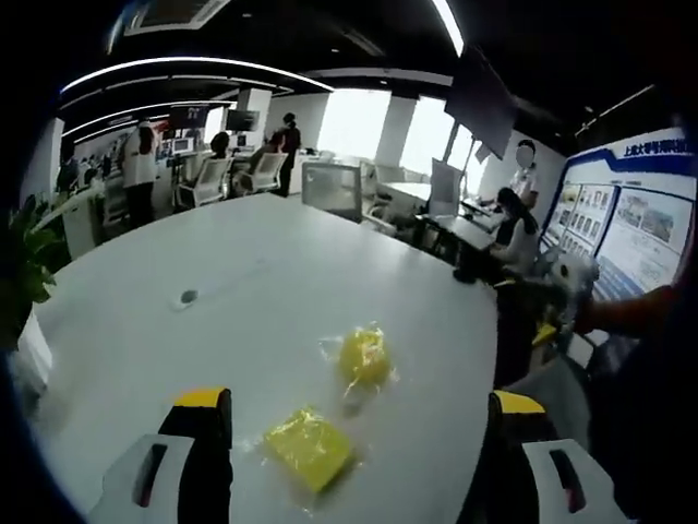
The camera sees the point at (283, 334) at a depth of 15 inches.
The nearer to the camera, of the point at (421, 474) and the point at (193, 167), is the point at (421, 474).
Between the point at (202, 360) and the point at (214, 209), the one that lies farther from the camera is the point at (214, 209).
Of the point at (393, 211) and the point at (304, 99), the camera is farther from the point at (304, 99).
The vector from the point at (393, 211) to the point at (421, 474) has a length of 88 inches.
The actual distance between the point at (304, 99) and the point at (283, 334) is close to 247 inches.
